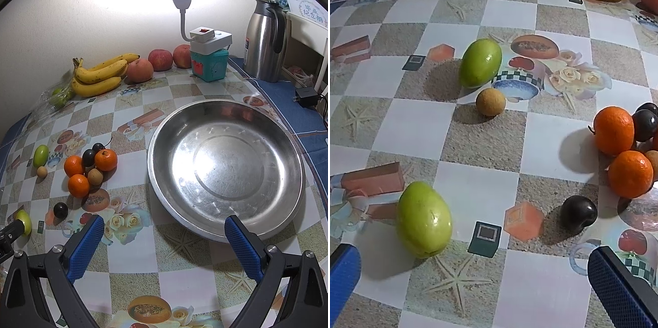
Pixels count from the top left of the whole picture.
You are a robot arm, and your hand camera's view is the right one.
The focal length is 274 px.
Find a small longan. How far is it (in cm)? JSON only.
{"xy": [491, 102], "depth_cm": 22.4}
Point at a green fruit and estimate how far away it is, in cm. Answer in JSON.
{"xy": [424, 219], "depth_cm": 17.1}
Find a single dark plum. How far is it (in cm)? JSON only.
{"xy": [577, 214], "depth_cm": 17.7}
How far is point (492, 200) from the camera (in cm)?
20.7
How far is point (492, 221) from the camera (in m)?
0.20
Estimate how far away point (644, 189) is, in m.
0.17
